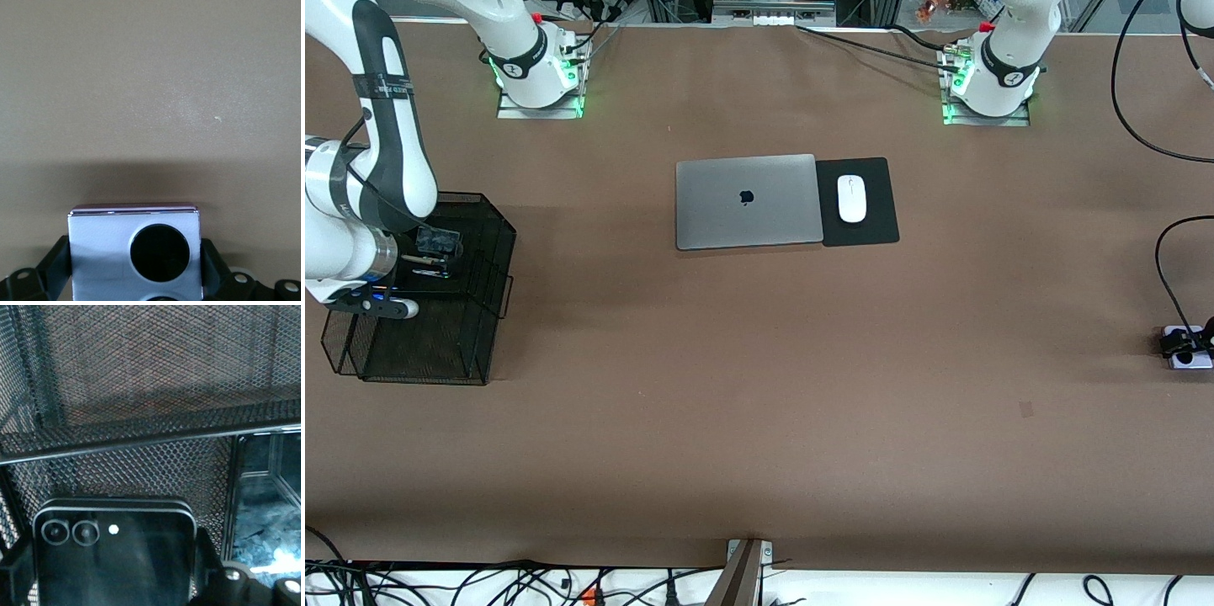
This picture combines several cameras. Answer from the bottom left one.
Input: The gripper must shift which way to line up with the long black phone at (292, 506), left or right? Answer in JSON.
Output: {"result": "right"}
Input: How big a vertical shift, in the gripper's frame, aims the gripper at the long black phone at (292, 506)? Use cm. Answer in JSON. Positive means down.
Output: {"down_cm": -1.8}
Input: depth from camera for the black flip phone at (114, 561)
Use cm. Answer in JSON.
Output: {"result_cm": 14.1}
